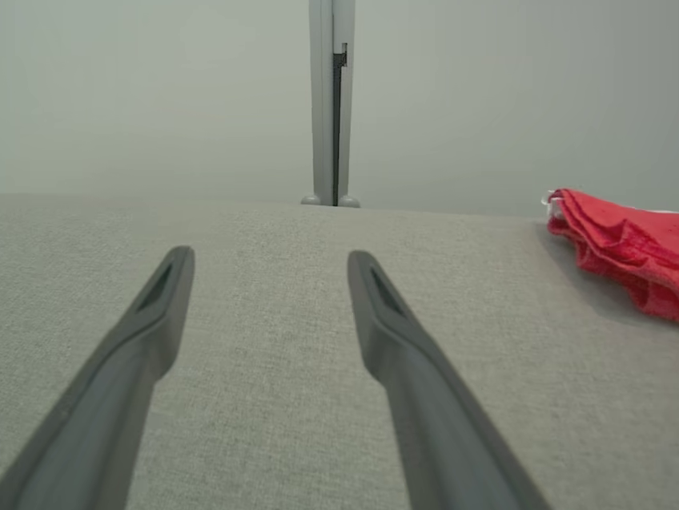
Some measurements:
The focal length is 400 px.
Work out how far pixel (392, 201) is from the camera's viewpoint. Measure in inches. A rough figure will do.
28in
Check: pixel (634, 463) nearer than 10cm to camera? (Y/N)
N
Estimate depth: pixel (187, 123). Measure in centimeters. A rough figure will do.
67cm
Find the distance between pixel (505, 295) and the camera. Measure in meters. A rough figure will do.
0.30m
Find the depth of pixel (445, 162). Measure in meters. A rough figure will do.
0.67m
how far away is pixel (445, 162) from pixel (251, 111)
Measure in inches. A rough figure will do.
13in
